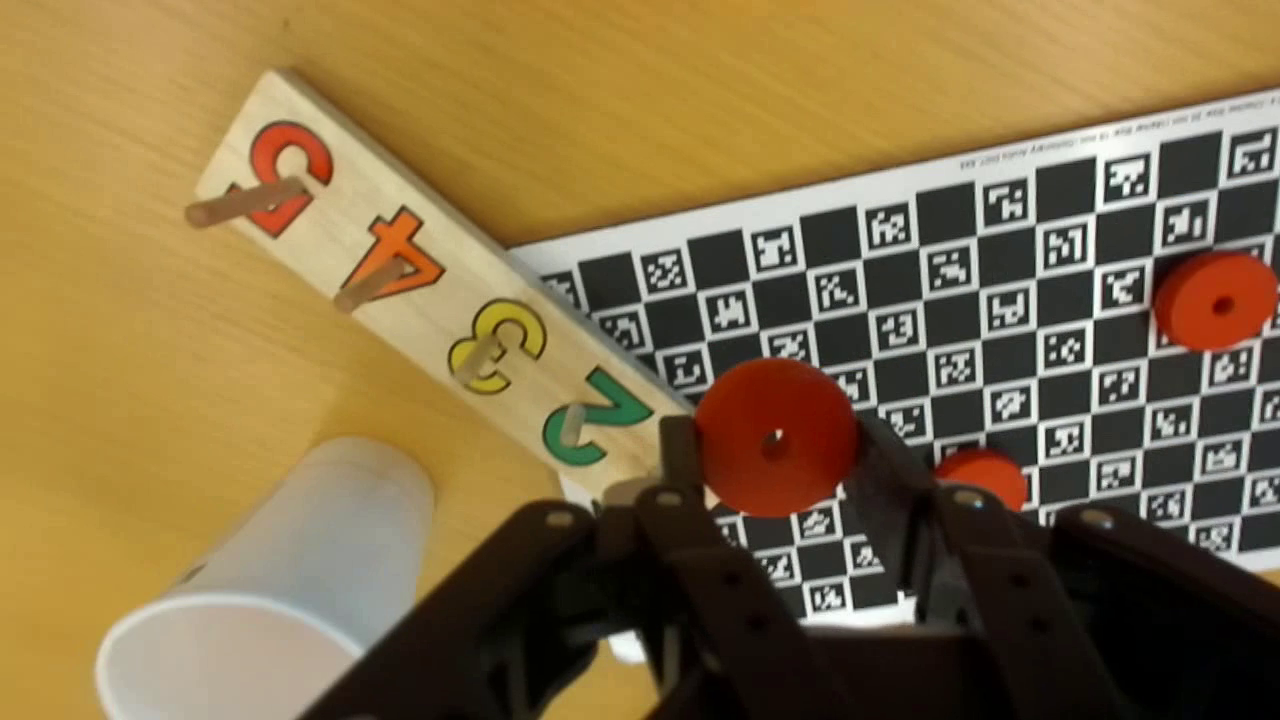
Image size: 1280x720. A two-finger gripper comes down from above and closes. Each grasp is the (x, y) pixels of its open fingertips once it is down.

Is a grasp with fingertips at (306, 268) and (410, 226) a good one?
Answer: No

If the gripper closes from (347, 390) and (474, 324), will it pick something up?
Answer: No

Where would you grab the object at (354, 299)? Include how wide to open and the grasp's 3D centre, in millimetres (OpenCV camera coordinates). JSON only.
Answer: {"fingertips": [[346, 245], [401, 316]], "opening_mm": 29, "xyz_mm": [-92, -28, 252]}

